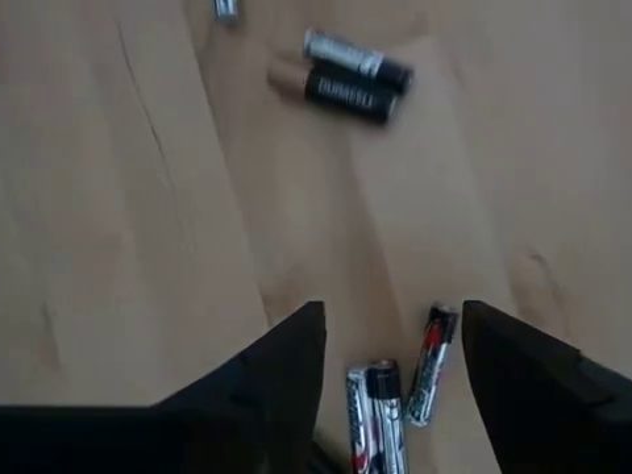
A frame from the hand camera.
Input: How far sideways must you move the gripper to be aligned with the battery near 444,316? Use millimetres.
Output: right by 23mm
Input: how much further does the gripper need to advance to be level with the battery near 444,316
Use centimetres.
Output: approx. 3.9cm
